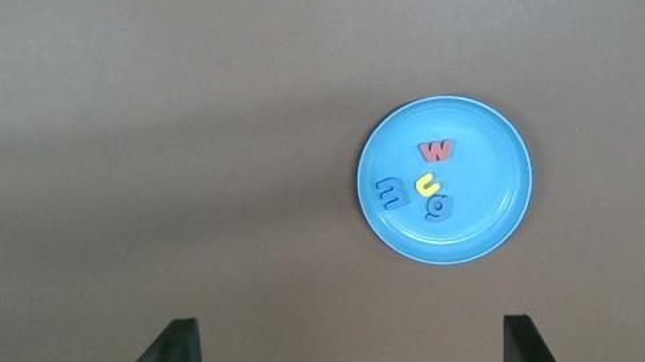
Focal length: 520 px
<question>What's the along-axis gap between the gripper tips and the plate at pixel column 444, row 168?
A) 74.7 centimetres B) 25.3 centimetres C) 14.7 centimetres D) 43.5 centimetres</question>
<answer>D)</answer>
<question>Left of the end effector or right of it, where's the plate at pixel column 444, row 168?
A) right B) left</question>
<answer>A)</answer>
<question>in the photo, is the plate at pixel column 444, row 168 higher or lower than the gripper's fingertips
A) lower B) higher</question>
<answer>B)</answer>
